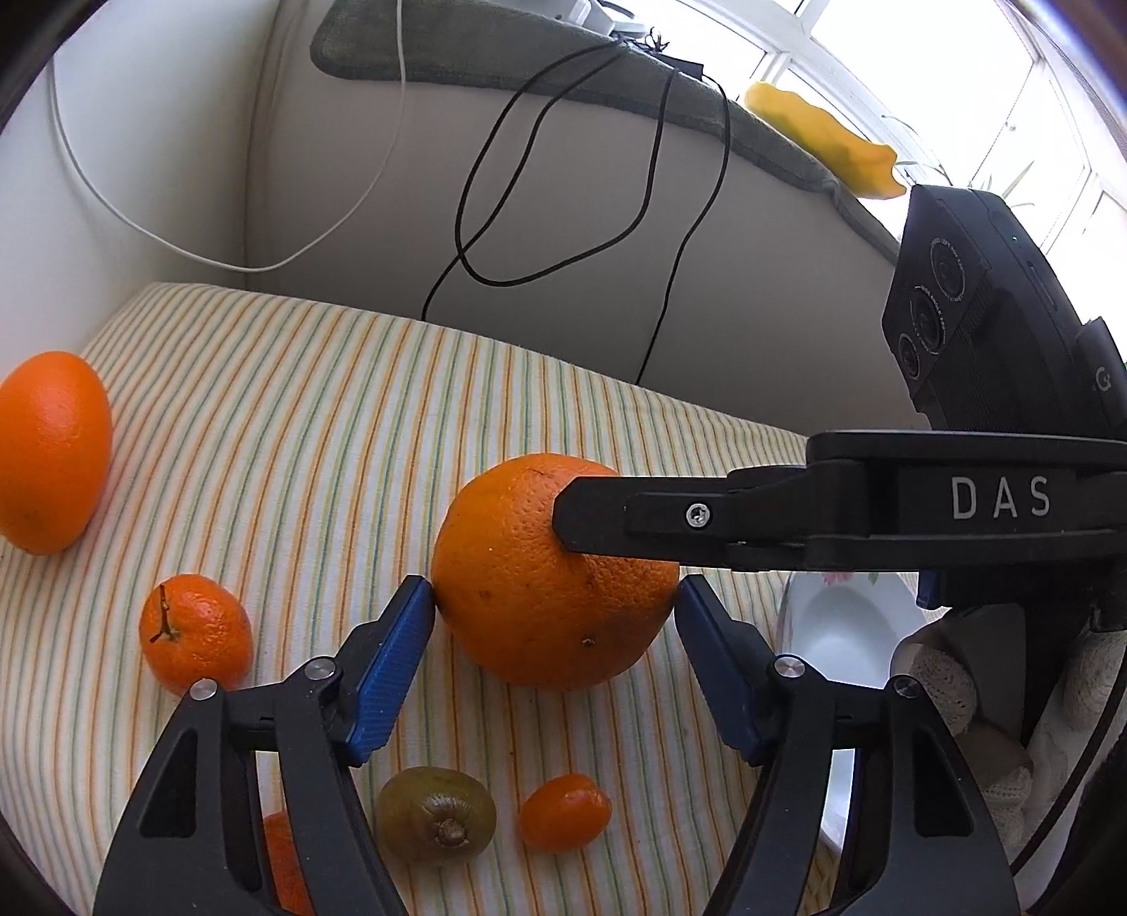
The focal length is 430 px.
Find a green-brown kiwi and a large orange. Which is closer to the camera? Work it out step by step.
Green-brown kiwi: at (436, 815), depth ≈ 7.7 cm
Large orange: at (542, 615), depth ≈ 10.2 cm
Comparison: 7.7 < 10.2
Closer: green-brown kiwi
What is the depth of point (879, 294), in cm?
34.3
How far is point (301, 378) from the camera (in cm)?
16.6
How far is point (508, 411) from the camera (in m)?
0.199
